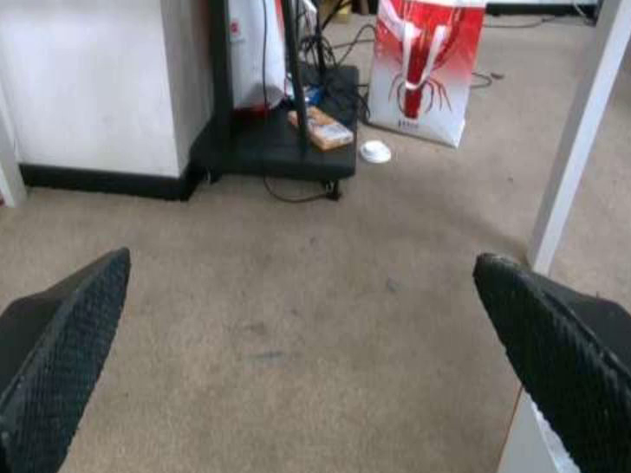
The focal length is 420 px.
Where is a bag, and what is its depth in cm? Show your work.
Pixel: (426, 27)
Opposite edges: (374, 55), (472, 72)
Size in the image = √((472 − 374)² + (72 − 55)²) = 99 px
Actual size ≈ 27.4 cm
Distance from the camera = focal length × actual size / size in the image = 420 × 27.4 / 99 = 116.2 cm
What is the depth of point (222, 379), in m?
0.67
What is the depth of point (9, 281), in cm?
85.2
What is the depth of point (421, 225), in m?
0.96
